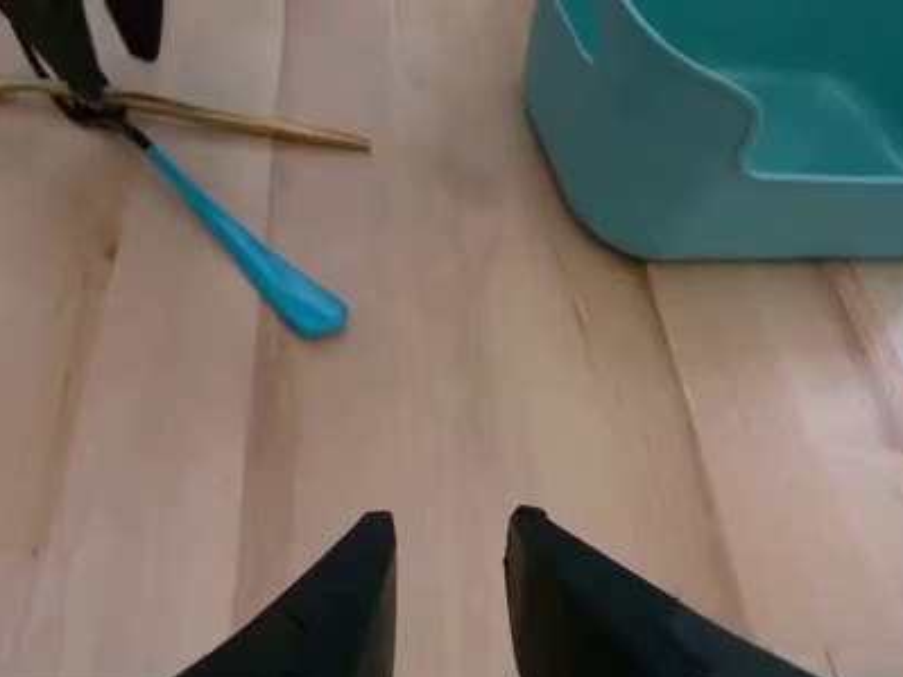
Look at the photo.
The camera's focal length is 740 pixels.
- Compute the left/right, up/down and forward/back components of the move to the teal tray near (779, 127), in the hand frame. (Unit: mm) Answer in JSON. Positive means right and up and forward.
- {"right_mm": 165, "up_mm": 60, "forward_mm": 258}
